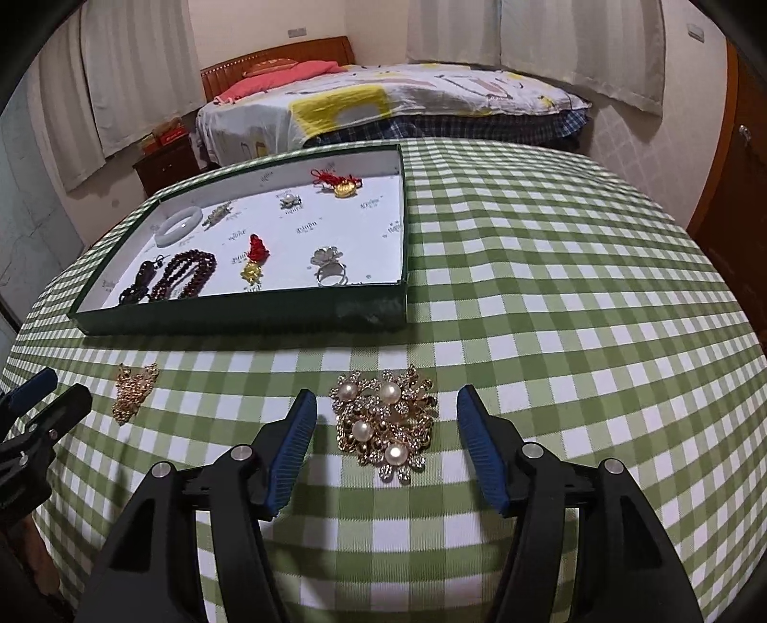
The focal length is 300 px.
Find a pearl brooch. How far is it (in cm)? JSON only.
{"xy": [386, 421], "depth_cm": 11.8}
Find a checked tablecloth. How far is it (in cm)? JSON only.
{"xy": [551, 297], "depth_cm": 16.5}
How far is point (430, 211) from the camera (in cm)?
23.6
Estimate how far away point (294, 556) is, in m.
0.09
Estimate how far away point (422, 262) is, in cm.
19.3
